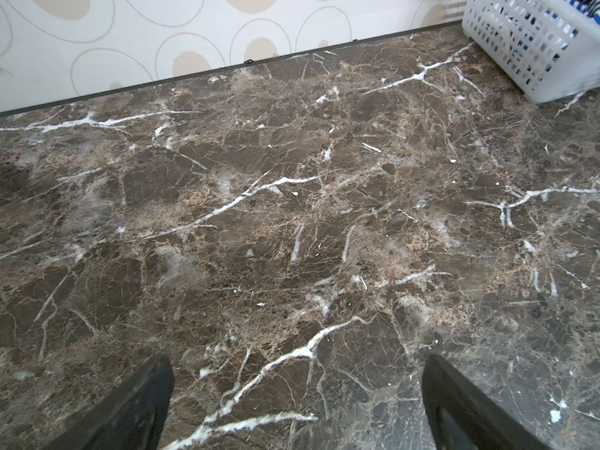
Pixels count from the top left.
* **point (584, 421) z-depth:** 21.5 centimeters
* **camera depth of point (66, 162):** 29.2 centimeters
* **point (267, 121) distance to camera:** 33.3 centimeters
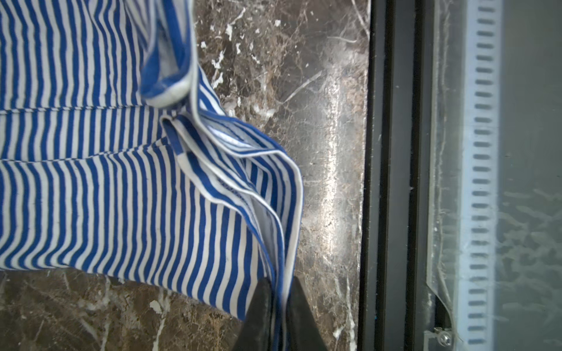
* **point (466, 166) z-depth:** 18.6 centimeters
* **camera depth of point (115, 203):** 15.9 centimeters
* **point (49, 48) distance to camera:** 15.6 centimeters
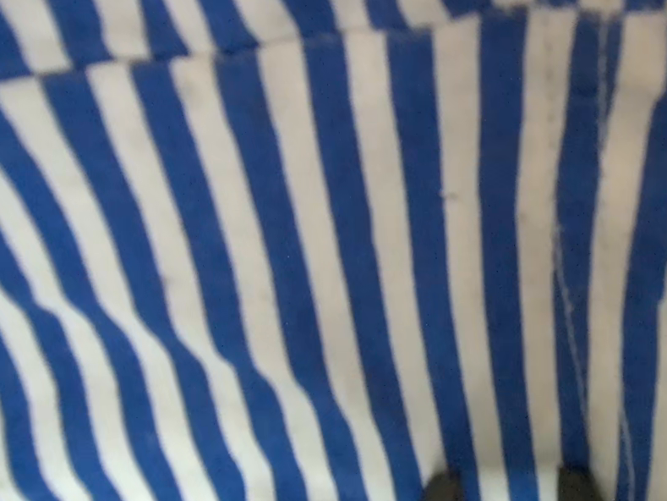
* **point (543, 122) z-depth:** 6.5 centimeters
* **camera depth of point (581, 432):** 8.4 centimeters
* **point (184, 268) distance to camera:** 9.3 centimeters
